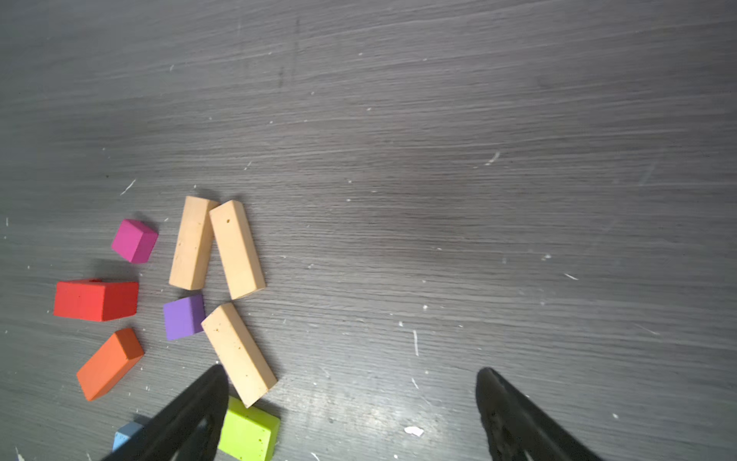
Suppose the picture is drawn on a screen starting at its bottom row. Which shows up first, the lime green block seen at 249,425 or the purple cube seen at 185,311?
the lime green block
If the robot must leave behind whichever item appears nearer the bottom of the photo, which of the purple cube seen at 185,311 or the lime green block seen at 249,425 does it take?
the purple cube
